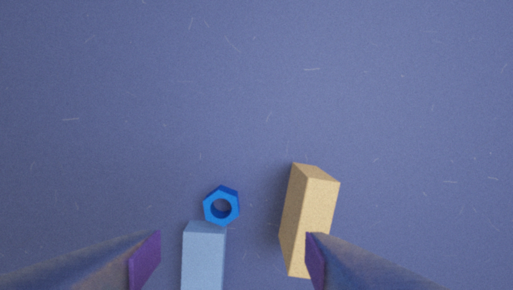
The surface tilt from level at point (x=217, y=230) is 89°.
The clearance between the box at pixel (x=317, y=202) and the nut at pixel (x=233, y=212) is 54mm.
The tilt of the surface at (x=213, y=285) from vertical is 90°.
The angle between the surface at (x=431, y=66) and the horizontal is 0°.
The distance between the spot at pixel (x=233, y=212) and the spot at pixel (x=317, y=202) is 99mm.
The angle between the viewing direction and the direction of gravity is 7°.
